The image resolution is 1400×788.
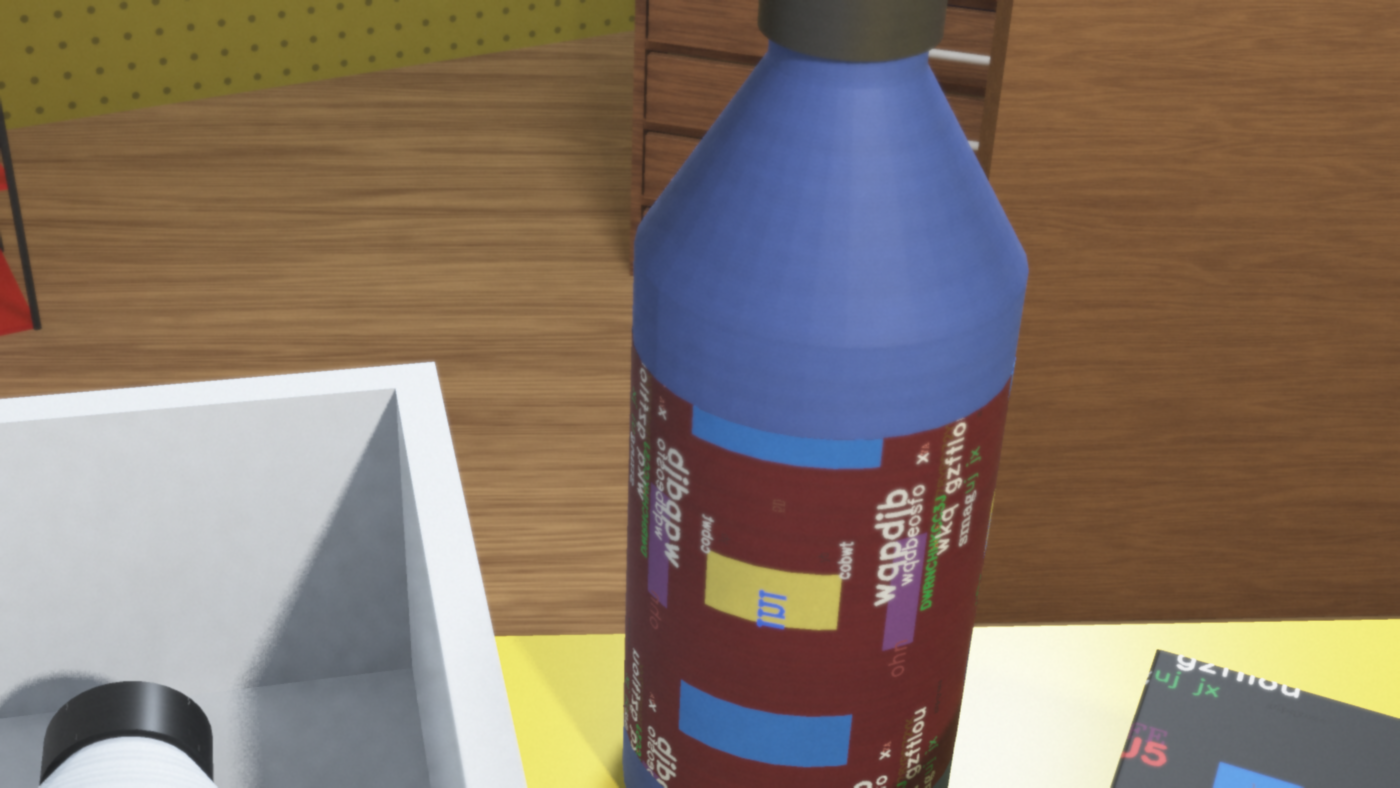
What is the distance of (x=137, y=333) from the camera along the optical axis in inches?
85.84

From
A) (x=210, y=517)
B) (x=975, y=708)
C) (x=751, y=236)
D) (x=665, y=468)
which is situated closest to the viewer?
(x=751, y=236)

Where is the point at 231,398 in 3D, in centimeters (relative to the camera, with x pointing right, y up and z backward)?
(-9.1, -0.1, -34.4)

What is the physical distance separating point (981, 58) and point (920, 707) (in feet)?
5.84

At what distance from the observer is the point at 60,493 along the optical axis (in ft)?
1.13

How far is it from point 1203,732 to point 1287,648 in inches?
5.34

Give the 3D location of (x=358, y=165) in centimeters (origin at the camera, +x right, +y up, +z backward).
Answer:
(-50.3, 33.7, -261.7)

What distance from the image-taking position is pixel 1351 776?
279 millimetres

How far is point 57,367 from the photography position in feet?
6.91

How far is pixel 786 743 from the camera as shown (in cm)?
32.3

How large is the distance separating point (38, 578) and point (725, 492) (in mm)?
148

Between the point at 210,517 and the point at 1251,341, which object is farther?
the point at 1251,341

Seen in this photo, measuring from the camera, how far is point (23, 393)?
2055 millimetres

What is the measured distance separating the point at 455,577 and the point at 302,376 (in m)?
0.07

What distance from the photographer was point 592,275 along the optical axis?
7.726 ft

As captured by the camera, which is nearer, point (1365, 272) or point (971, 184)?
point (971, 184)

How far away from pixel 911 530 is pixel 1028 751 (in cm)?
9.9

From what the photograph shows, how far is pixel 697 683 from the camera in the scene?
0.32 m

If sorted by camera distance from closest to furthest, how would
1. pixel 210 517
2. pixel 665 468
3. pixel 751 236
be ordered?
1. pixel 751 236
2. pixel 665 468
3. pixel 210 517

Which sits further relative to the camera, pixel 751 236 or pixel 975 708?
pixel 975 708

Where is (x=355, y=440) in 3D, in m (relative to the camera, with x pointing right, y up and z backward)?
(-0.069, -0.009, -0.354)

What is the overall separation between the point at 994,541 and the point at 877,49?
1.47 meters

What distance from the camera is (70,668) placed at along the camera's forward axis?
0.37 m
